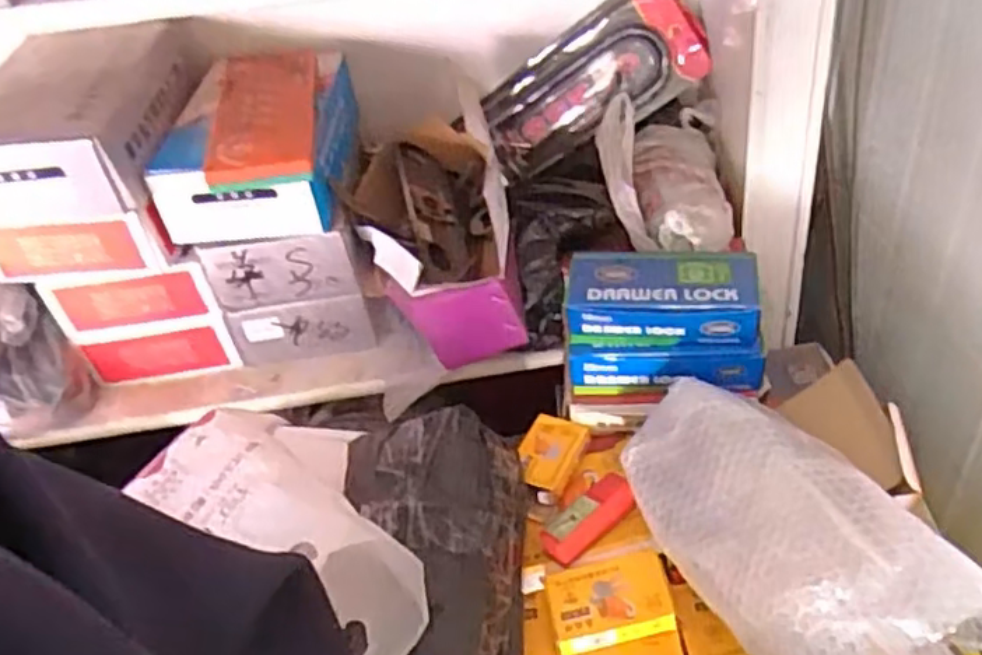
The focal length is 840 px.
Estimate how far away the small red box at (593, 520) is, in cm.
72.8
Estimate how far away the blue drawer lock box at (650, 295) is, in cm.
77.3
